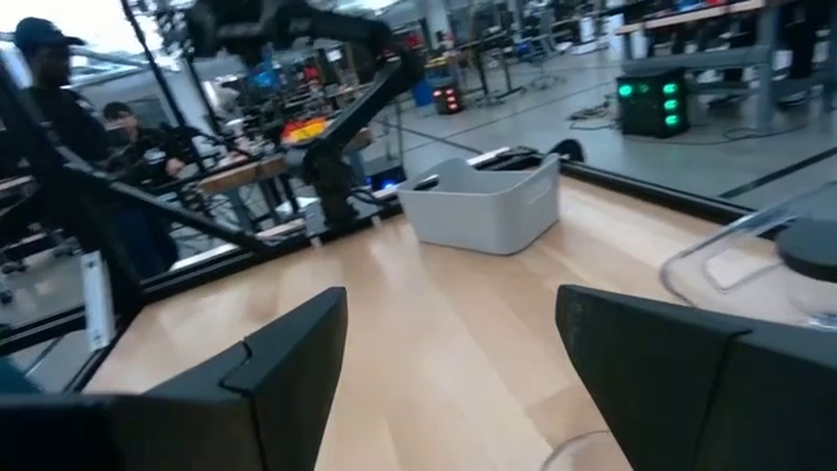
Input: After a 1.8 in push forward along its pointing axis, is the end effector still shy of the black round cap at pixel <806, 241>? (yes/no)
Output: Yes.
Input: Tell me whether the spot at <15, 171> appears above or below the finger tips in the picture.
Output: Above.
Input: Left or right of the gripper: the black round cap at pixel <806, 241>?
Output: Right.
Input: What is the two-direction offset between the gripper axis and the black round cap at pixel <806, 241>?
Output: 7.4 in to the right / 0.9 in down.
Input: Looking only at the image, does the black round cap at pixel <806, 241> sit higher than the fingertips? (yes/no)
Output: Yes.
